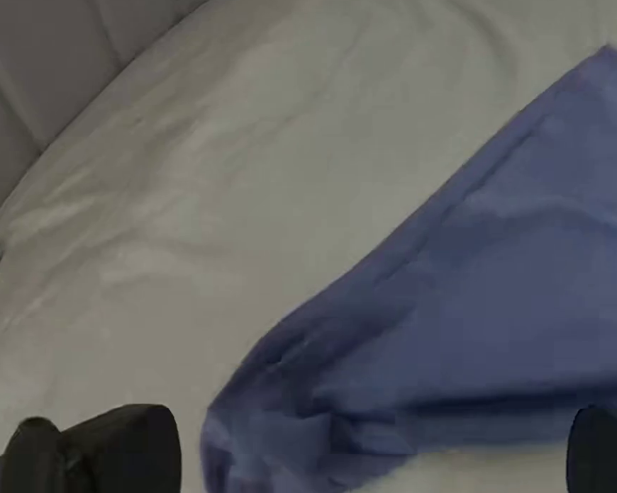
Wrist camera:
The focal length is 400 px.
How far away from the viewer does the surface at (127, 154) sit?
14.1 inches

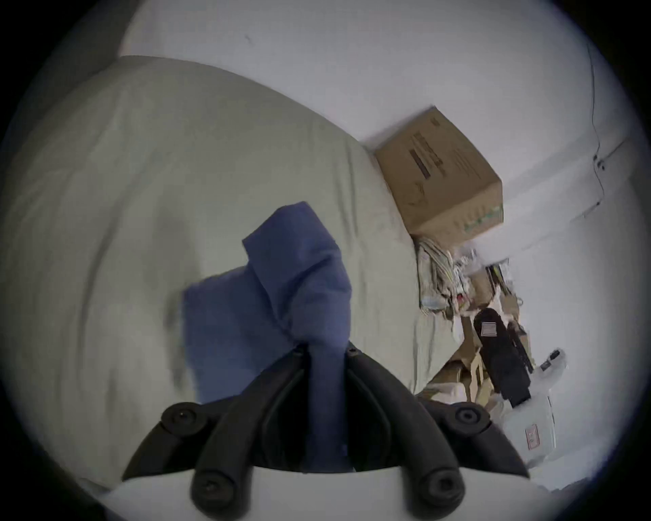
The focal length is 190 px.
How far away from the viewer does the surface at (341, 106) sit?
29.8 inches

